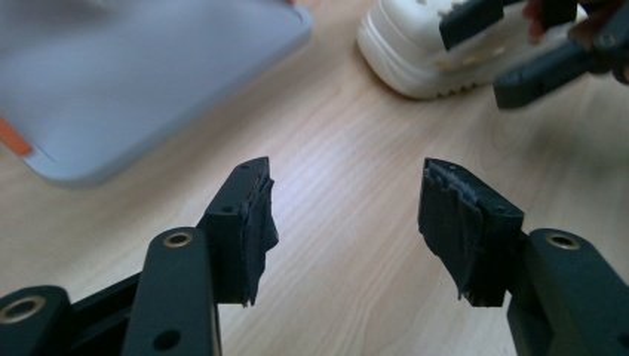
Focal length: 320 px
Query: For the spot at pixel [138, 140] and the spot at pixel [264, 39], whose distance to the camera is larger?
Result: spot at pixel [264, 39]
Query: the depth at the spot at pixel [242, 189]? Use centimeters. No need to be exact. Leave out the unit.
Result: 8
Query: What is the depth value of the spot at pixel [325, 28]? Use centimeters. No need to be exact. Leave out the unit.
Result: 29
Query: what depth is the spot at pixel [312, 91] at
Use centimeters. No need to be exact. Leave out the unit.
Result: 25
Query: The spot at pixel [386, 153] vs the spot at pixel [89, 266], which is nearer the lens?
Result: spot at pixel [89, 266]
